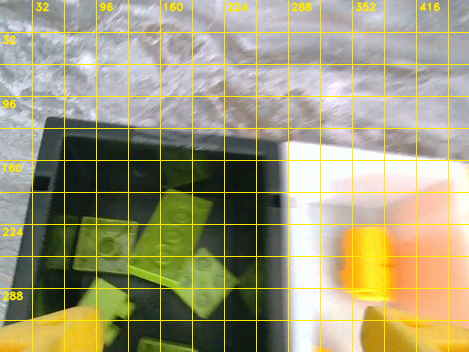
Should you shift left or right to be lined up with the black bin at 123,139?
left

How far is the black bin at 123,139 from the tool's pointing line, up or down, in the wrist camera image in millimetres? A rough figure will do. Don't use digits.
thirty millimetres up

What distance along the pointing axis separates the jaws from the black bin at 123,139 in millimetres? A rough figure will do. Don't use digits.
eighty-nine millimetres

